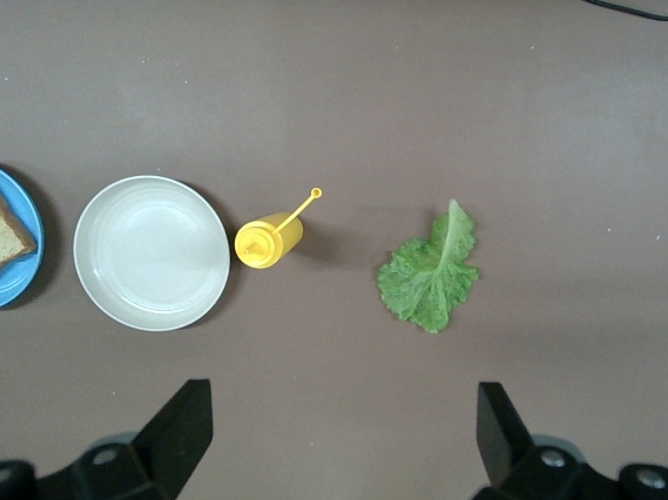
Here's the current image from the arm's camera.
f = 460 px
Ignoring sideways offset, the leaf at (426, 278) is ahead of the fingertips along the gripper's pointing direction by 40cm.
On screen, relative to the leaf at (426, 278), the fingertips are lower.
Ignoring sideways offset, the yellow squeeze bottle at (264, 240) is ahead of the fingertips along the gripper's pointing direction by 27cm.
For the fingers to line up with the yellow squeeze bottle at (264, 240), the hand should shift 10cm left.
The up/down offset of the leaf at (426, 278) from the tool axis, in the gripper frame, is 5cm down.
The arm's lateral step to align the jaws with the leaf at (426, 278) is 7cm right.
